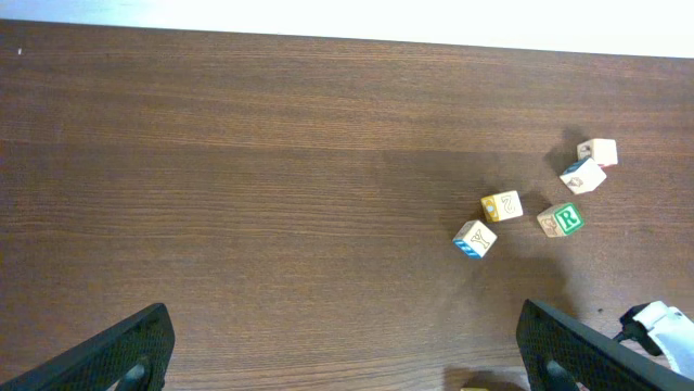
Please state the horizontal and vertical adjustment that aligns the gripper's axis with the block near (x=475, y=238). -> right 14.4cm / down 14.4cm
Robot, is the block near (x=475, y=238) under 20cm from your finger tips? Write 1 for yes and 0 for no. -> 0
